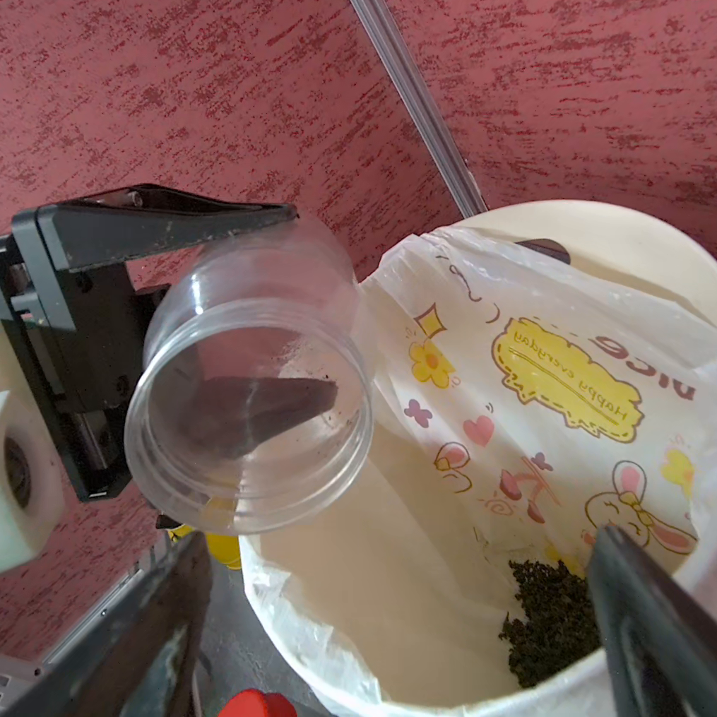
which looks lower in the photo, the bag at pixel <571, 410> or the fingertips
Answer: the fingertips
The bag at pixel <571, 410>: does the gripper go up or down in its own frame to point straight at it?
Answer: down
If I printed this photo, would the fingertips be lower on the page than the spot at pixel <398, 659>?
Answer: no
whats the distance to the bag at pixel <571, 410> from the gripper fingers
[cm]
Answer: 27.9 cm
